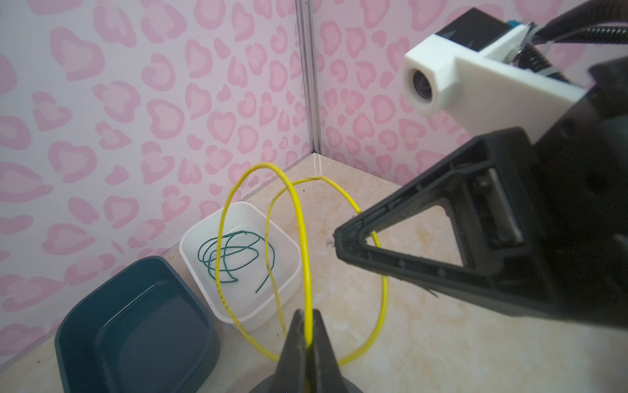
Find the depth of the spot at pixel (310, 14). 57.0 centimeters.
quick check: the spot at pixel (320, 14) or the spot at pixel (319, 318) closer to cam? The spot at pixel (319, 318).
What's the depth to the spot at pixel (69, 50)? 32.8 centimeters.
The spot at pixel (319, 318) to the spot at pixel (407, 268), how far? 4.5 centimeters.
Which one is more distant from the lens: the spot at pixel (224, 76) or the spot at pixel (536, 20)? The spot at pixel (224, 76).
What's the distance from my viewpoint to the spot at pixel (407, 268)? 10.0 centimeters.
